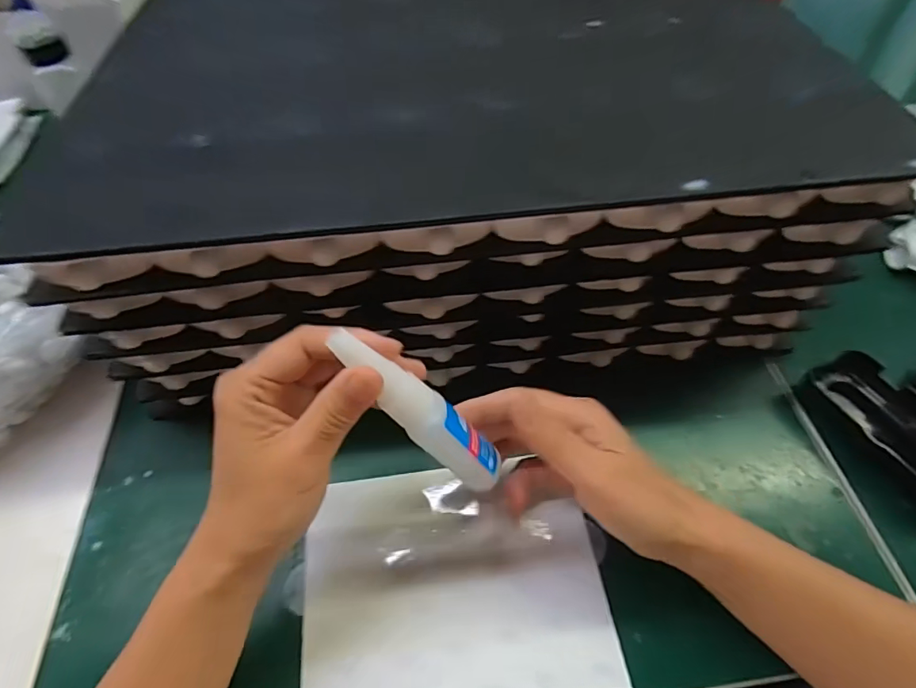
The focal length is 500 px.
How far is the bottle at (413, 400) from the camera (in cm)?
23.4
